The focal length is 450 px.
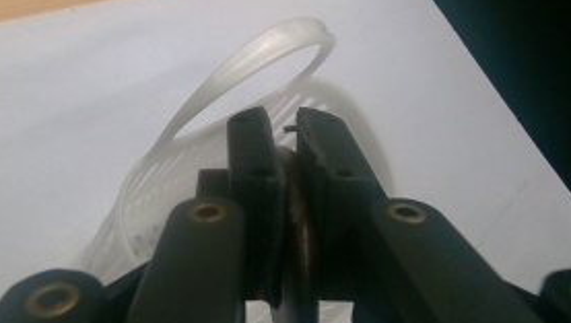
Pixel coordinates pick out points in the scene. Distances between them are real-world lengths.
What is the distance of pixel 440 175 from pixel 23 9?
0.343 meters

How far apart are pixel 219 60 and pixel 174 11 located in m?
0.047

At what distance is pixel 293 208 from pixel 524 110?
0.572 meters

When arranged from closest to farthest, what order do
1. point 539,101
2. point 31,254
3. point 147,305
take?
point 147,305
point 31,254
point 539,101

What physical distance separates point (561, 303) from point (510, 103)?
1.882 ft

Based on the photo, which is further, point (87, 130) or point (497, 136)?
point (497, 136)

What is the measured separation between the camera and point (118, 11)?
29.1 cm

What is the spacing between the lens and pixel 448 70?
480 millimetres

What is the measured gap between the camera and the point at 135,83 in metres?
0.276

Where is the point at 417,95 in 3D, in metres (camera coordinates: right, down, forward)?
(0.122, -0.061, 0.433)

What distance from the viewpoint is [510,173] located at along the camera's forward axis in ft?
1.524

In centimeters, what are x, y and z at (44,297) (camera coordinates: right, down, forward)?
(-3.4, 1.9, 6.0)

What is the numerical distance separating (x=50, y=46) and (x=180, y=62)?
81mm

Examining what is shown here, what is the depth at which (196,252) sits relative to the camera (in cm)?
7.1

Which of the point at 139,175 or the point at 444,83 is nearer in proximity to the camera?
the point at 139,175

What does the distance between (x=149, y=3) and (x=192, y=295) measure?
28.9 cm

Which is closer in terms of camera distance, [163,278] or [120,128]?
[163,278]

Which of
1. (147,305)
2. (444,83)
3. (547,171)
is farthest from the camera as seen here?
(547,171)

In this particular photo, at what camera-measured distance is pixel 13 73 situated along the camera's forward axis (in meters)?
0.236

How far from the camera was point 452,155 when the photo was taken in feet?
1.391

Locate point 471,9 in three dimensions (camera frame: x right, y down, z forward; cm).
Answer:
(22.1, -18.2, 56.5)

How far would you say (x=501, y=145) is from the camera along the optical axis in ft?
1.568

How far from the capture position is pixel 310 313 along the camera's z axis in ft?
0.292
